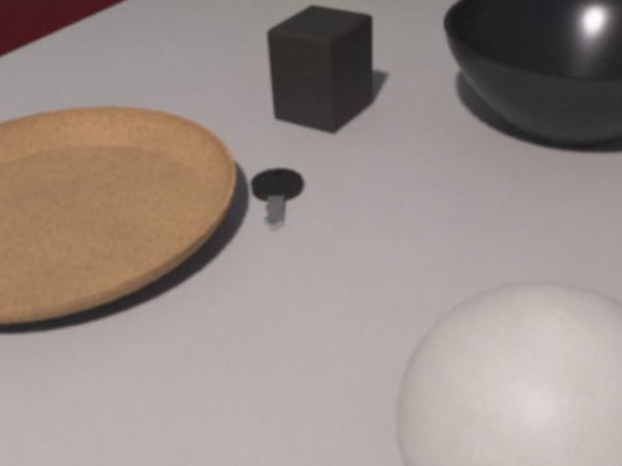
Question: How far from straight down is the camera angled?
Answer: 55 deg

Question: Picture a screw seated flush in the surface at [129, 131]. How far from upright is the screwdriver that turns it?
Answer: 40 deg

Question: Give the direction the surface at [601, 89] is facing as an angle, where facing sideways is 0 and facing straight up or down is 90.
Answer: 15 deg

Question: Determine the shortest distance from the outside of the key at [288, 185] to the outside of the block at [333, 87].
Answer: 1.6 inches

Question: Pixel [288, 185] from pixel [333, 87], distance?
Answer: 2.3 inches

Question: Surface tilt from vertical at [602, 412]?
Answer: 53 deg

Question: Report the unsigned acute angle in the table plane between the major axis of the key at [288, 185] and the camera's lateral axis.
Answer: 75 deg

